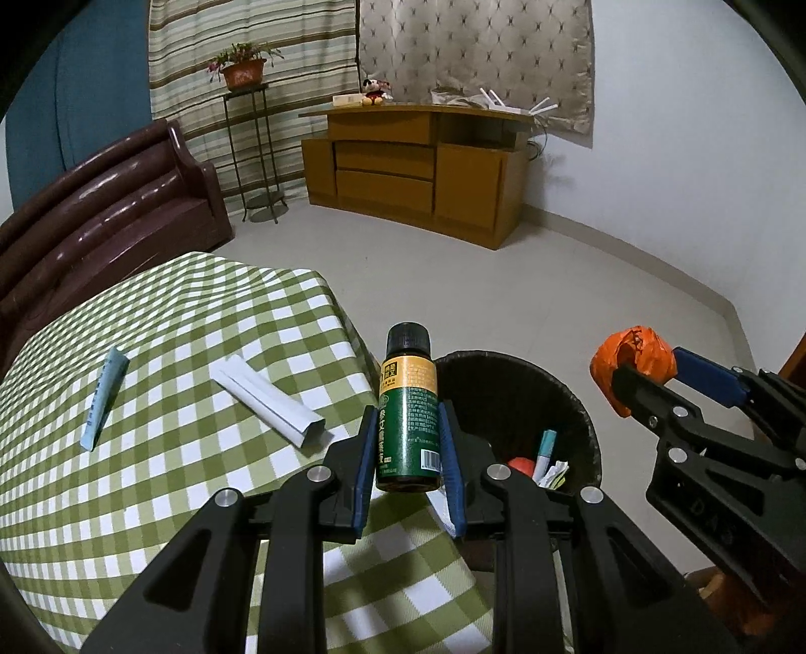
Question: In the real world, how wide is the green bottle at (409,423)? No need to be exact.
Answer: ~2 centimeters

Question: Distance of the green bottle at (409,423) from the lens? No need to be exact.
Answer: ~10 centimeters

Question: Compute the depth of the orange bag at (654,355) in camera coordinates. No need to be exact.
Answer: ~11 centimeters

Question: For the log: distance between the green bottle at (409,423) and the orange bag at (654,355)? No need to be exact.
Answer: ~12 centimeters

